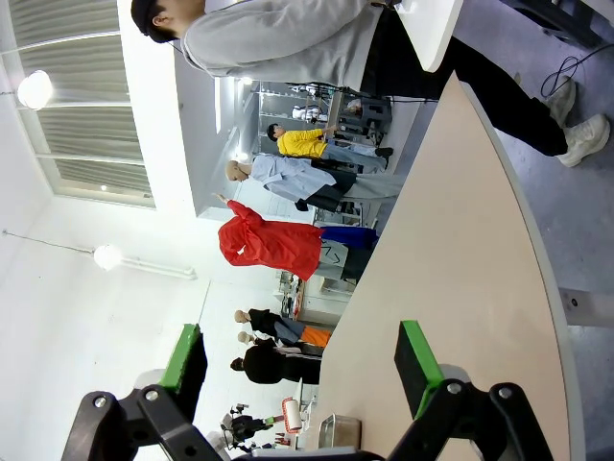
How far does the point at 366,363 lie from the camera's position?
0.66 m

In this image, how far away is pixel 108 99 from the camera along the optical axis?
3.14 meters

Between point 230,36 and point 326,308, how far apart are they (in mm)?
4186

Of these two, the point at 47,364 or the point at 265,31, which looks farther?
the point at 47,364

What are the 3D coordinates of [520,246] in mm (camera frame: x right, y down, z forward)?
(178, 8, 254)

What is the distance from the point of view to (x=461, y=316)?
336mm

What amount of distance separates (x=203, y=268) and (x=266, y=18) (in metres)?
4.17

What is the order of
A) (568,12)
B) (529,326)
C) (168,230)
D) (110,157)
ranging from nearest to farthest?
1. (529,326)
2. (568,12)
3. (110,157)
4. (168,230)

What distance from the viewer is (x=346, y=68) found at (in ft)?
2.90

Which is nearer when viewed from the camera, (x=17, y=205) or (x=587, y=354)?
(x=587, y=354)

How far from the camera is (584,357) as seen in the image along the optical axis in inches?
33.12

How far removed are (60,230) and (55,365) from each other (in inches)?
75.09

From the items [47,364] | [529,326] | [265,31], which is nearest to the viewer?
[529,326]

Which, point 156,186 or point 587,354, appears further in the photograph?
point 156,186

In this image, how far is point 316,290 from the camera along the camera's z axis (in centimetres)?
465.4

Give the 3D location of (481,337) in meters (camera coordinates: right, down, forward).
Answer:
(0.163, 0.095, 0.290)

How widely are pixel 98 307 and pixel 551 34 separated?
194.83 inches

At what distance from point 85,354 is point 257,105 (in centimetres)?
403.0

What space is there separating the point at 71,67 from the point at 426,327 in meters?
4.05

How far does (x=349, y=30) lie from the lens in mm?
813

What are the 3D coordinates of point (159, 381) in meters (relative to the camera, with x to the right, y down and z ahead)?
(-0.046, 0.045, 0.096)

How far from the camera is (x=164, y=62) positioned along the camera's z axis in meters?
2.67

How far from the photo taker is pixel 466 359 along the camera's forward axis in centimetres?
30.6
